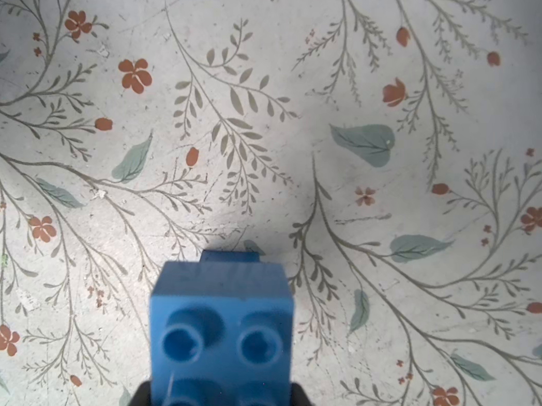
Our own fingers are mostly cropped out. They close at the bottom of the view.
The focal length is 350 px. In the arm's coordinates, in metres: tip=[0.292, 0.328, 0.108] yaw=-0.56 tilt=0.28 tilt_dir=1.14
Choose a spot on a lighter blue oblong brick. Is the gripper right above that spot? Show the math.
Lighter blue oblong brick: at (219, 330)
Where the gripper would land: (225, 401)
Gap right in the image ≈ -0.001 m
Gap up in the image ≈ 0.031 m
Image right, in the arm's axes = (cos(yaw), sin(yaw)) = (cos(-0.56), sin(-0.56)) = (0.847, -0.531)
Image up, in the arm's axes = (-sin(yaw), cos(yaw)) = (0.531, 0.847)
Move = gap right × image right + gap up × image up = -0.001 × (0.847, -0.531) + 0.031 × (0.531, 0.847) = (0.016, 0.027) m
New position = tip + move = (0.292, 0.328) + (0.016, 0.027) = (0.308, 0.355) m
Distance to move = √(0.016² + 0.027²) = 0.031 m
Lined up (within 0.02 m)? 0.031 ≥ 0.02, so no
